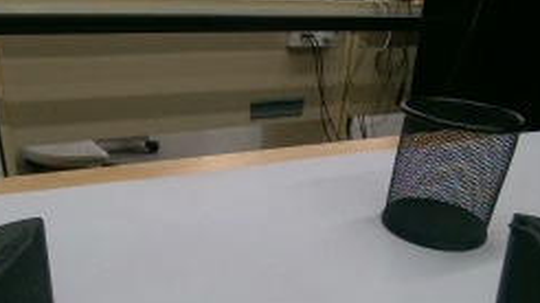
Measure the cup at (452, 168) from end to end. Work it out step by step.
Actual size ≈ 12.3 cm
Opposite edges: (438, 249), (465, 102)
Size in pixels = √((465 - 438)² + (249 - 102)²) = 149 px
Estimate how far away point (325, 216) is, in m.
0.407
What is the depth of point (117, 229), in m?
0.373
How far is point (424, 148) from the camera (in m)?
0.343
